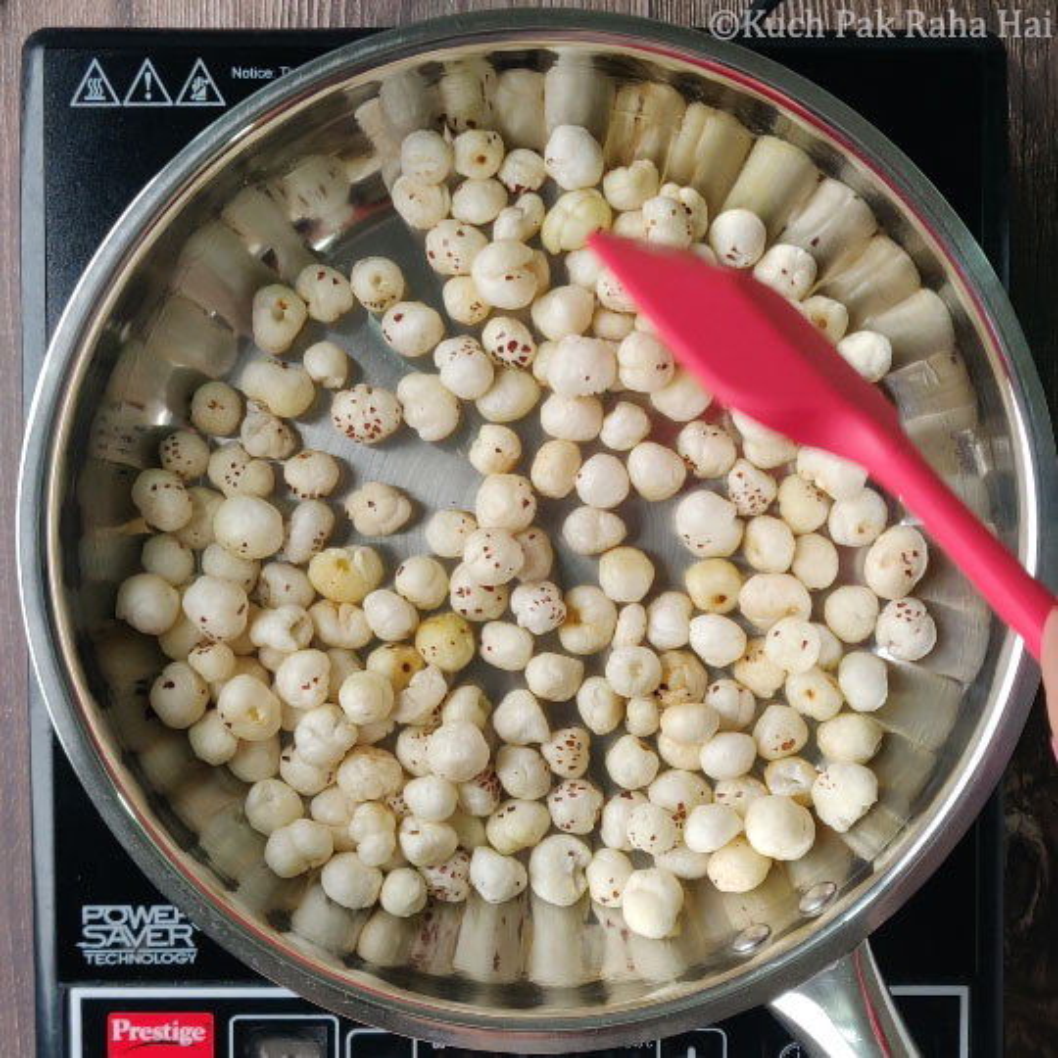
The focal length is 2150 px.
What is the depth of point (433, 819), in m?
0.626
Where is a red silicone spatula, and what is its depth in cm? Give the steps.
Position in the image: (812, 402)
Endpoints: (596, 234), (1051, 610)
Size in pixels = √((1051 − 596)² + (610 − 234)²) = 590 px
Actual size ≈ 15.0 cm
Depth = focal length × actual size / size in pixels = 2150 × 15.0 / 590 = 54.7 cm
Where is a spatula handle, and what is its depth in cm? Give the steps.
Position in the image: (966, 541)
Endpoints: (882, 445), (1043, 631)
Size in pixels = √((1043 − 882)² + (631 − 445)²) = 246 px
Actual size ≈ 6.0 cm
Depth = focal length × actual size / size in pixels = 2150 × 6.0 / 246 = 52.4 cm
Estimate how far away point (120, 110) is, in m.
0.623
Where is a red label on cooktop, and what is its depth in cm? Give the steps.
Position in the image: (159, 1035)
Endpoints: (106, 1035), (212, 1035)
Size in pixels = 212 − 106 = 106 px
Actual size ≈ 3.1 cm
Depth = focal length × actual size / size in pixels = 2150 × 3.1 / 106 = 62.9 cm
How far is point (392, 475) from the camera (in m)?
0.654
